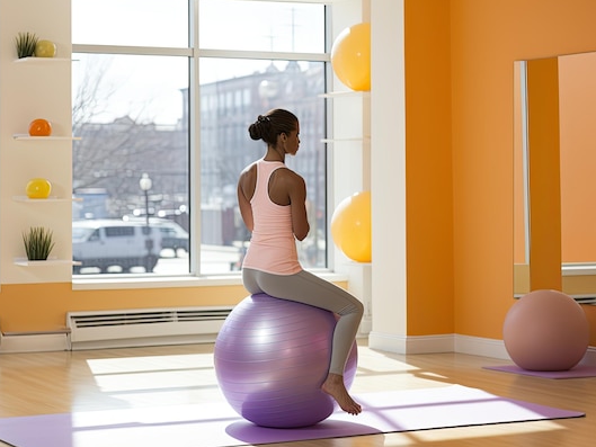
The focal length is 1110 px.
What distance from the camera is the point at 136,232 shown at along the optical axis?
343 inches

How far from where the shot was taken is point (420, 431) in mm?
4731

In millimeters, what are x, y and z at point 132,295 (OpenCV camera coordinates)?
(-1250, 544, 8342)

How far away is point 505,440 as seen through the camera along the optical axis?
14.8 ft

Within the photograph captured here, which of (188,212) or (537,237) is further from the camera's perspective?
(188,212)

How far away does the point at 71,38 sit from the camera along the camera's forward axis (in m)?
8.16

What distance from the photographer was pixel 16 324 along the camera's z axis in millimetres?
7938

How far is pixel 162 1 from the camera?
8.73 meters

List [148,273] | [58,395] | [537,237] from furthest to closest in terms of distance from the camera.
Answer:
[148,273]
[537,237]
[58,395]

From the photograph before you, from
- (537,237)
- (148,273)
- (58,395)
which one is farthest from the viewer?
(148,273)

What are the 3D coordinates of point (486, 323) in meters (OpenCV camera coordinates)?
(1.26, 0.67, 7.44)

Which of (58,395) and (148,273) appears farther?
(148,273)

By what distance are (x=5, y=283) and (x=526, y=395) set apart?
13.1ft

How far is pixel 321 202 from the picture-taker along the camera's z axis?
935 centimetres

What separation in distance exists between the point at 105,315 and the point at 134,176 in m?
1.19

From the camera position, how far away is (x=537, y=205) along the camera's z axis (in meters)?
7.01

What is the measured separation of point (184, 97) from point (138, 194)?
0.87 m

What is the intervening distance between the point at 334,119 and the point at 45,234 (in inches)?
105

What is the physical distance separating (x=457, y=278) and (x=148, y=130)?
278 centimetres

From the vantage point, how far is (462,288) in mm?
7646

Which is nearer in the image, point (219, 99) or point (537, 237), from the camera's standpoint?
point (537, 237)

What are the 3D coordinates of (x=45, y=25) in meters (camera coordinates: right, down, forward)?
(-1.84, -1.44, 8.03)

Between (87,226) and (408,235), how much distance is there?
8.43 feet
